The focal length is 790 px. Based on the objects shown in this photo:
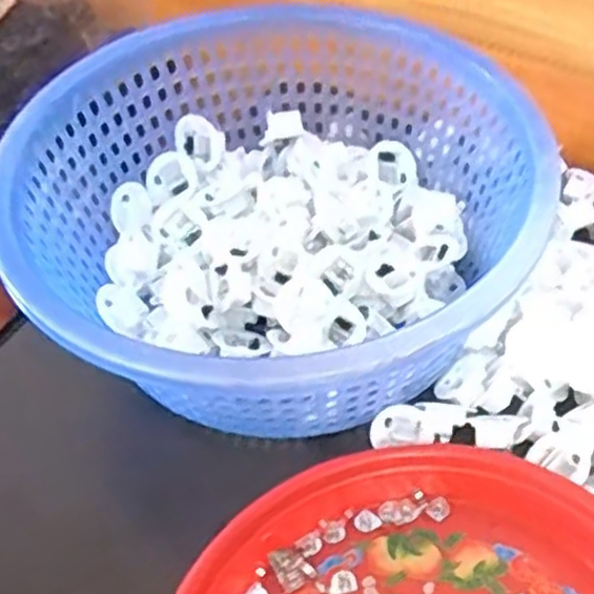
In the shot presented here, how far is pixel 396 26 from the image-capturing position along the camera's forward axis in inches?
19.37

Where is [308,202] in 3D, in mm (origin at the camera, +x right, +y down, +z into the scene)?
(10, -53, 491)

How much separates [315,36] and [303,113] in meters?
0.047

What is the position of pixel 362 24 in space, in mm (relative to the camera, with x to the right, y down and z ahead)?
(42, -154, 501)

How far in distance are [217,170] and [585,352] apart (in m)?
0.255

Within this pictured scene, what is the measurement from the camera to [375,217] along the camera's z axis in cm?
48.5

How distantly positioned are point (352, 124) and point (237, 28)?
8.9 centimetres

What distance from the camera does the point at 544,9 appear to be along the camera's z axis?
52.6cm

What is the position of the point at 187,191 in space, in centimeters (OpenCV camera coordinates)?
(-6.4, -6.0, 52.0)

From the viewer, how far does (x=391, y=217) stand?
0.493 meters

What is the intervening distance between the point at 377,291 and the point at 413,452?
0.103 meters

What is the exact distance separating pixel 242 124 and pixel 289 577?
30.2cm

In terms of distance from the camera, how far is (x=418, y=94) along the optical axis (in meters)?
0.503

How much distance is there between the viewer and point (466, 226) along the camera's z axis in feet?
1.613

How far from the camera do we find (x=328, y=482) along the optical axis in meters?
0.384

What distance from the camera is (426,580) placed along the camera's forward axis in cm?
36.1

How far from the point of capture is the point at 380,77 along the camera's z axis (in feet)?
1.690
